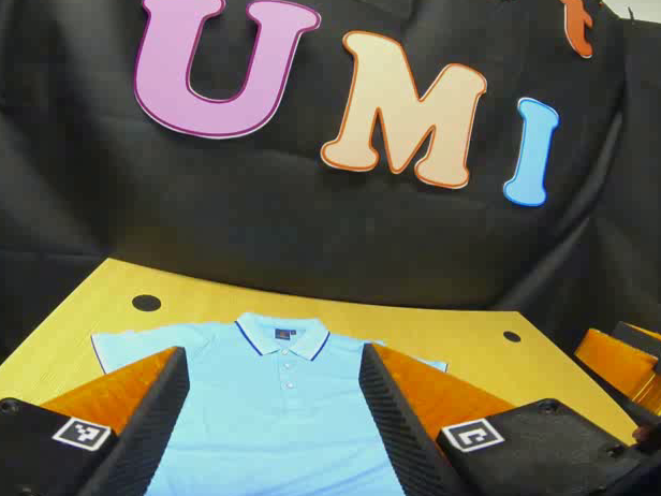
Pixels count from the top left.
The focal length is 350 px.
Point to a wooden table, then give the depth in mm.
452,335, 704 mm
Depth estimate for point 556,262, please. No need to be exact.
835 mm
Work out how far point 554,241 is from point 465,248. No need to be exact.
324 mm
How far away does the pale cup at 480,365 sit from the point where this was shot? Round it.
Not in view
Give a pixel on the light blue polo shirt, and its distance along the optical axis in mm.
280,437, 361 mm
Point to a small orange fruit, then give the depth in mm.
Not in frame
